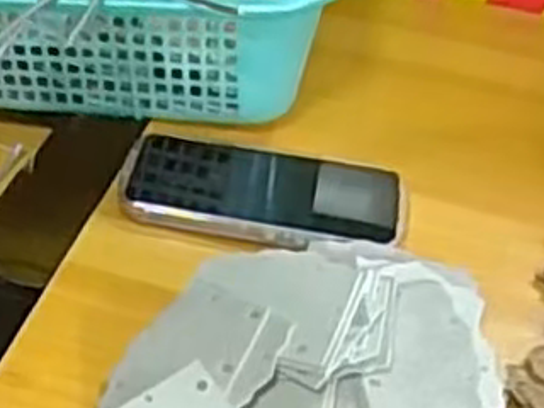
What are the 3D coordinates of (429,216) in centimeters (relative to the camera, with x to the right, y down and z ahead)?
(9.0, 0.8, 67.5)

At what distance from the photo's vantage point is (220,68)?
2.157ft

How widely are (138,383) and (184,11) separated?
22.4cm

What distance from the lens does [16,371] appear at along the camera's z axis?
1.682ft

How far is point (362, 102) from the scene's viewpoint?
0.750 meters

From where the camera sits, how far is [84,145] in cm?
88.6

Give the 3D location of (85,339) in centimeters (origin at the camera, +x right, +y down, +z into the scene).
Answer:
(-9.2, 6.7, 53.7)

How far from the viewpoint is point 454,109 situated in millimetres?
763

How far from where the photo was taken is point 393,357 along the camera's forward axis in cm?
52.5

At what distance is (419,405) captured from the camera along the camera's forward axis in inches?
20.26

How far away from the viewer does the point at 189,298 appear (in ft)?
1.745

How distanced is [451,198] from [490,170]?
0.133 feet

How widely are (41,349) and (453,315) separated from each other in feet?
0.654

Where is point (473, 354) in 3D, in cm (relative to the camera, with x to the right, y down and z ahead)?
(9.2, 7.1, 53.9)

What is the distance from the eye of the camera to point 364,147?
0.710m

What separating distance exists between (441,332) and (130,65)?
0.823 ft
